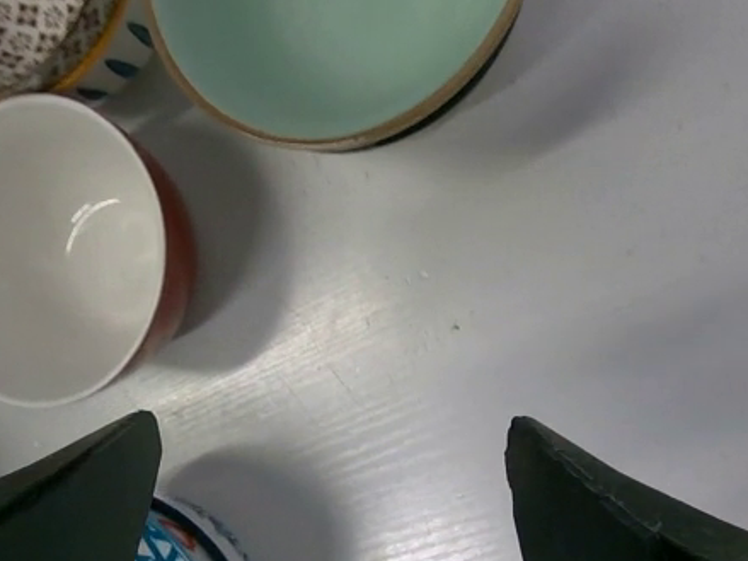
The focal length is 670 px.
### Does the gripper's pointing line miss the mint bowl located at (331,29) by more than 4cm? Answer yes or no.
No

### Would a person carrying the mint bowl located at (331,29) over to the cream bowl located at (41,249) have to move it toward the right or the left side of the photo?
Left

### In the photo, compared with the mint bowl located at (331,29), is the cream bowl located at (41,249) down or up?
Down

